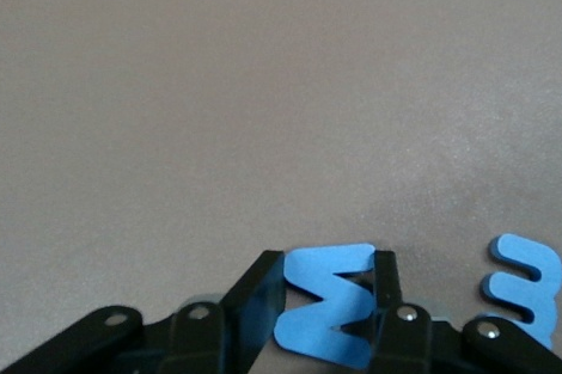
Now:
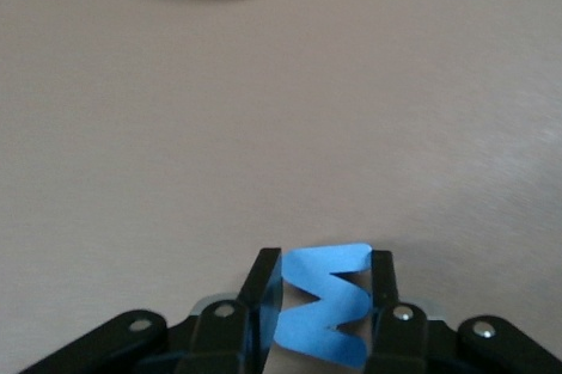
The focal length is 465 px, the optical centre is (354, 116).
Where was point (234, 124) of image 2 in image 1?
[65, 79]
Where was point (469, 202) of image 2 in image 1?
[316, 140]
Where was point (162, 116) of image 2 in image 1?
out of view
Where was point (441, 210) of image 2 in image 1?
[287, 151]
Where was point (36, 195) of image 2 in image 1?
out of view
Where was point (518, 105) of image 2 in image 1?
[368, 42]
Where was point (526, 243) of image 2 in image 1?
[375, 176]
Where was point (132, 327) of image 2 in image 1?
on the gripper
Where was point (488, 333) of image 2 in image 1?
on the gripper
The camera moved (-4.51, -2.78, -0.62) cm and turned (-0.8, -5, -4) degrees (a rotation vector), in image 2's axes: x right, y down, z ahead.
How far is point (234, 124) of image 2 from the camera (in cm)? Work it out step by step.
Match in image 1: (65, 79)
Lens distortion: small
Without the rotation = (65, 79) rotated by (0.8, 5, 4) degrees = (121, 57)
Shift in x = 121 − 234 = -113 px
Pixels from centre = 121 − 354 = -233 px
Depth = (focal length × move right − pixels from centre × move ahead) ÷ shift = (465 × (-4.51) − (-233) × (-0.62)) ÷ (-113) = (-2097.15 − 144.46) ÷ (-113) = -2241.61 ÷ (-113) = 19.8 cm
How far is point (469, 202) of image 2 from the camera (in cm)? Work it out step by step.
Match in image 1: (316, 140)
Lens distortion: small
Without the rotation = (316, 140) rotated by (0.8, 5, 4) degrees = (355, 132)
Shift in x = 355 − 469 = -114 px
Pixels from centre = 355 − 354 = 1 px
Depth = (focal length × move right − pixels from centre × move ahead) ÷ shift = (465 × (-4.51) − 1 × (-0.62)) ÷ (-114) = (-2097.15 − (-0.62)) ÷ (-114) = -2096.53 ÷ (-114) = 18.4 cm
